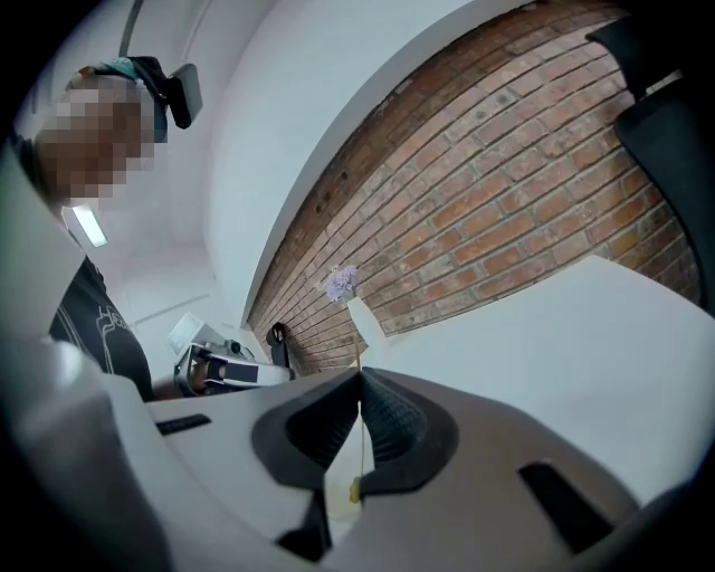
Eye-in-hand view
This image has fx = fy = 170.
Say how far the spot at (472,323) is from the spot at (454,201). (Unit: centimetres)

33.7 centimetres

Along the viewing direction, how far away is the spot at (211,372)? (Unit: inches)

6.2 inches

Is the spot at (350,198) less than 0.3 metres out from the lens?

no

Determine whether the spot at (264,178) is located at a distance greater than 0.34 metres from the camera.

yes

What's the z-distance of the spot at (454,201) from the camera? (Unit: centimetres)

40.3 centimetres

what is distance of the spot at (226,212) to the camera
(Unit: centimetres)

114.1 centimetres

